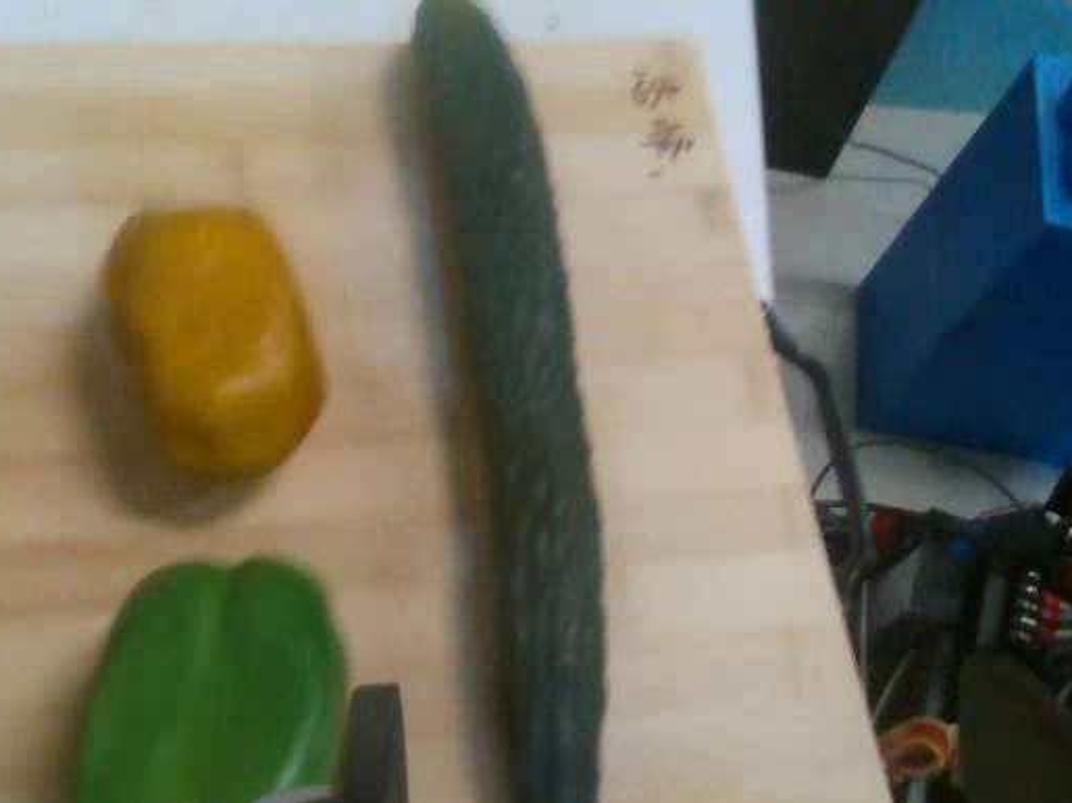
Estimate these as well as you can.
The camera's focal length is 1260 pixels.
### Say how far the long dark cucumber at (521, 456) is from the yellow-brown vegetable at (215, 338). I need it in centimeters.
9.9

### Quick one: is the yellow-brown vegetable at (215, 338) under 2 cm wide?
Nope

### How long is the yellow-brown vegetable at (215, 338) from one end to the other? I need it in centimeters.
8.2

### Can you tell how far the long dark cucumber at (521, 456) is from the camera? I need it in centimeters.
38.5

### Depth reading at the yellow-brown vegetable at (215, 338)? I need it in centimeters.
35.5

